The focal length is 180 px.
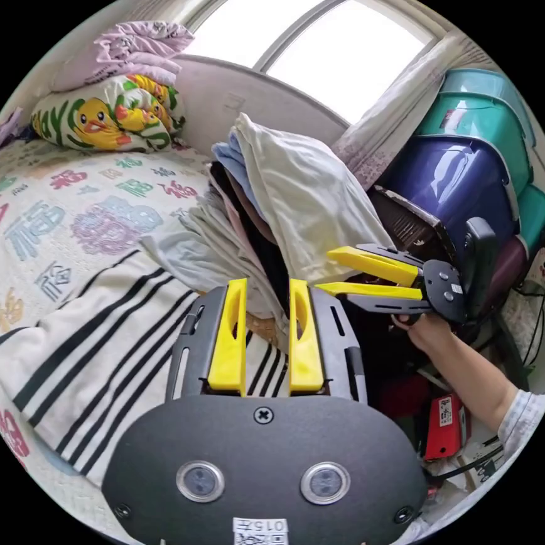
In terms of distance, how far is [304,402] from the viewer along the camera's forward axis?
4.8 cm

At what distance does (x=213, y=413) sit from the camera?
0.143 ft

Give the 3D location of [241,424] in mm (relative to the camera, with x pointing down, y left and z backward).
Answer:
(47, 9, -42)

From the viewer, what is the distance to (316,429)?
0.040 meters

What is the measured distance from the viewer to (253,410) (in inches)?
1.80

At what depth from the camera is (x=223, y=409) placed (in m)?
0.045

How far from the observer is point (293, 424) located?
0.042m

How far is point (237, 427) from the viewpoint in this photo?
41mm

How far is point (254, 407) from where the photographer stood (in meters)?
0.047

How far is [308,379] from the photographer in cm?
6.1

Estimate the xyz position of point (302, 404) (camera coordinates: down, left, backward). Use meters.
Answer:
(0.043, -0.010, -0.048)
